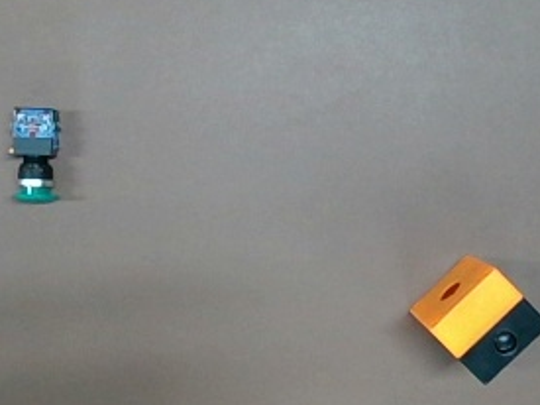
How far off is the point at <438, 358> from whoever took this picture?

~68.4 centimeters

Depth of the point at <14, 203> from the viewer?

~65.3 centimeters

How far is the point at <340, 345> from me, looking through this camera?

~67.8 centimeters

